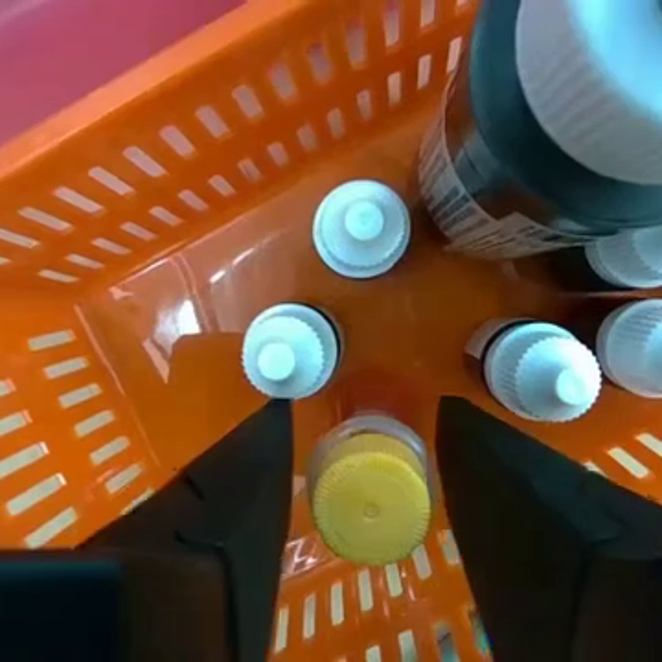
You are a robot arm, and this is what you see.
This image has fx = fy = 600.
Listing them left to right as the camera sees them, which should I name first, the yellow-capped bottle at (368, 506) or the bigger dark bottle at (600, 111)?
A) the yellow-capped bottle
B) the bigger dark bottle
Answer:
A
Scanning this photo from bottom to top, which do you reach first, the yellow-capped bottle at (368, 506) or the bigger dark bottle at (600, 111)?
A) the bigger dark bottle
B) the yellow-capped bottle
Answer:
B
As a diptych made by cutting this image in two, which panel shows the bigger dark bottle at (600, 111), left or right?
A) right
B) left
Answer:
A
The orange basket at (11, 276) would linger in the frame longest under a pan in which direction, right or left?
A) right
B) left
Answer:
B
